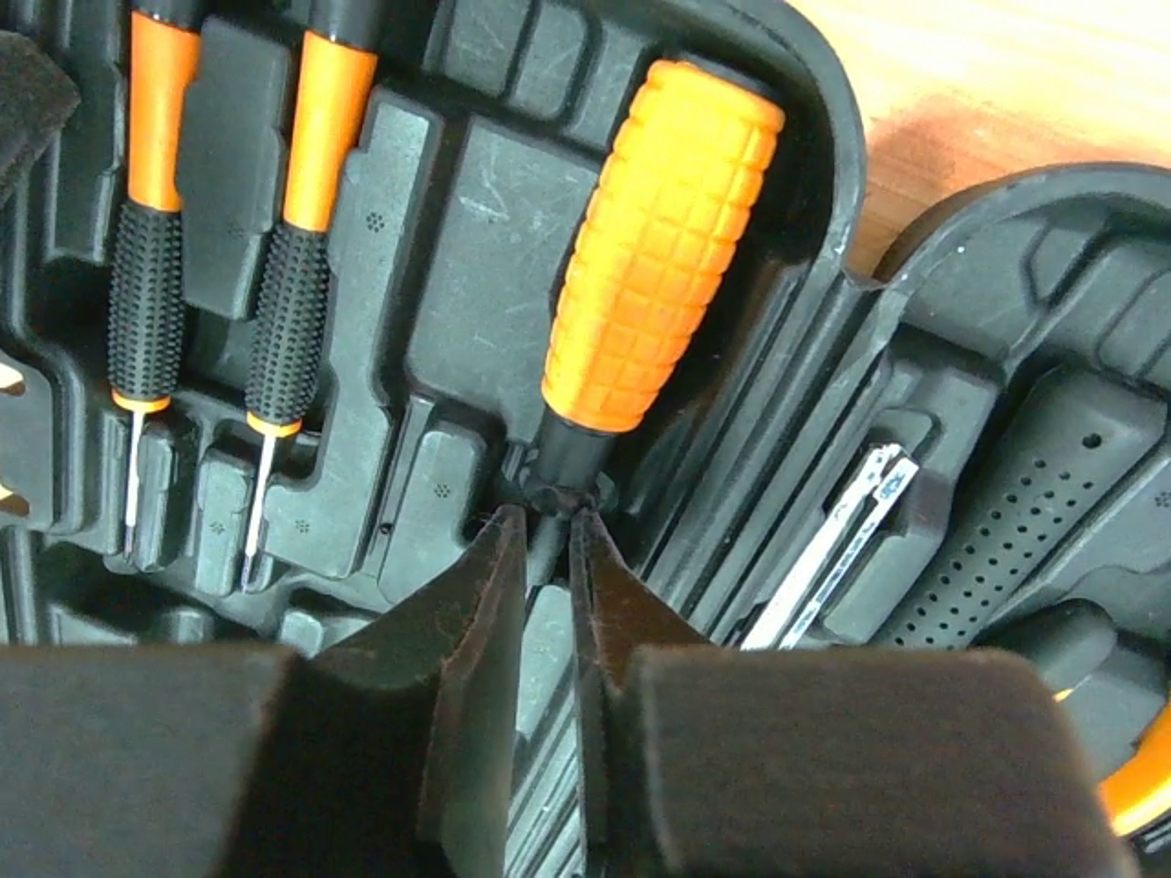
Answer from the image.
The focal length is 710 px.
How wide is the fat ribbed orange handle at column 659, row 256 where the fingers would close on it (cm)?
Something like 2.4 cm.

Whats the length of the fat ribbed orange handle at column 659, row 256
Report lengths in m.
It's about 0.060 m long.

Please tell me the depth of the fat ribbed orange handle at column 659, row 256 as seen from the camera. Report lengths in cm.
The camera is 11.0 cm from the fat ribbed orange handle at column 659, row 256.

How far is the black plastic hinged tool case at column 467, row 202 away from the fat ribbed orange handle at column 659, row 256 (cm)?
That's roughly 4.0 cm.

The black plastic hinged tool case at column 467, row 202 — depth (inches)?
Roughly 5.0 in.

